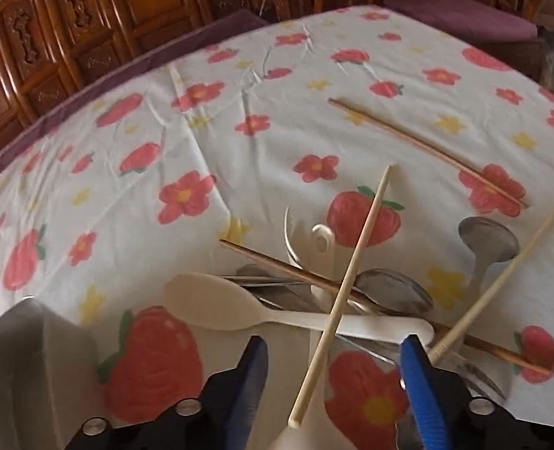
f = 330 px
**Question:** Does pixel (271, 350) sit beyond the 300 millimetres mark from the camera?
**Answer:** no

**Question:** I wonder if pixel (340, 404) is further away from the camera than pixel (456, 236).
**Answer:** no

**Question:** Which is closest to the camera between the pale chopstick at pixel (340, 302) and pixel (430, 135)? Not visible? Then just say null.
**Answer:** the pale chopstick at pixel (340, 302)

